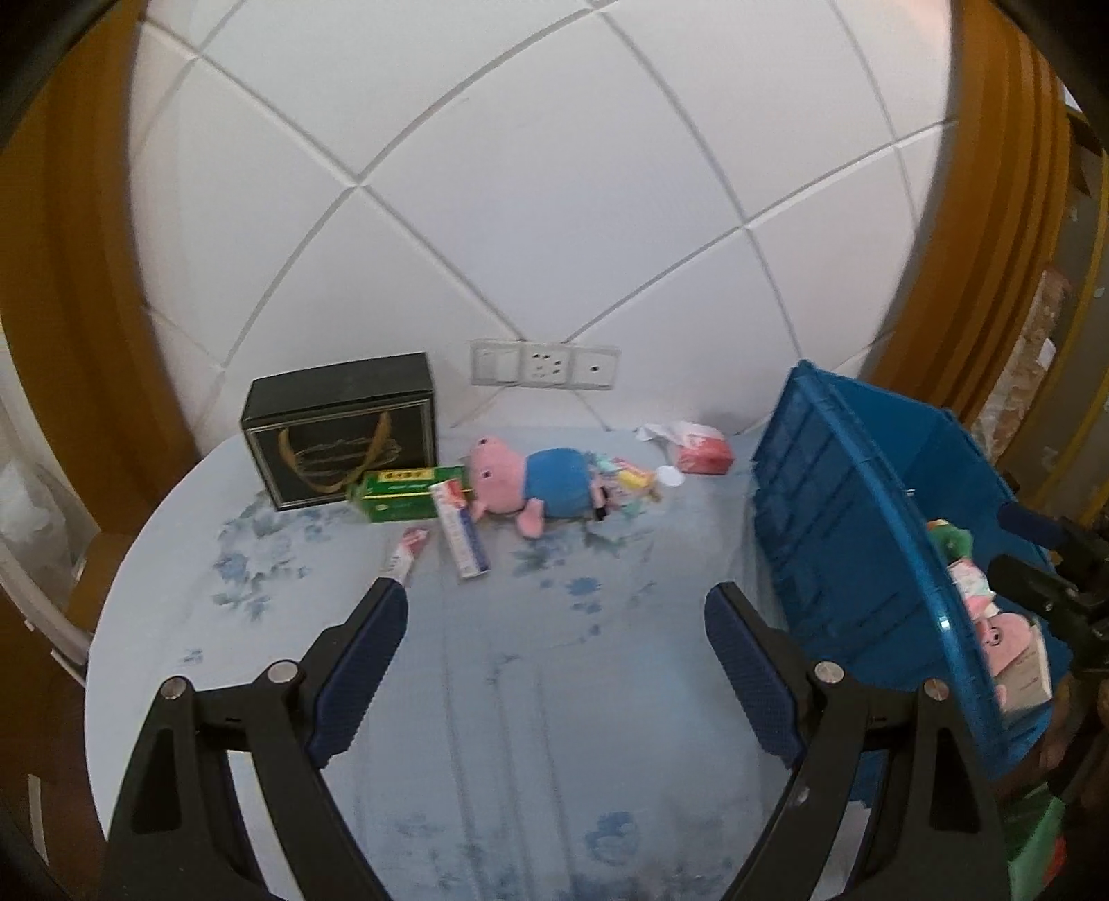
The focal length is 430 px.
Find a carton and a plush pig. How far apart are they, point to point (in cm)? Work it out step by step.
Carton: pixel (402, 494), depth ≈ 57.4 cm
Plush pig: pixel (534, 485), depth ≈ 59.0 cm
Offset in the image plane ≈ 18.6 cm
Depth offset = 59.0 − 57.4 = 1.6 cm
Total distance = √(offset in the image plane² + depth offset²) = √(18.6² + 1.6²) = 18.7 cm
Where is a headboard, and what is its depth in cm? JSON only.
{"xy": [520, 173], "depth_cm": 49.1}
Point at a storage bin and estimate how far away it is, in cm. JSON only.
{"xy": [832, 526], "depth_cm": 41.4}
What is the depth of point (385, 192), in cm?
47.5
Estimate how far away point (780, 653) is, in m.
0.08
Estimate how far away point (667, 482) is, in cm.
63.2
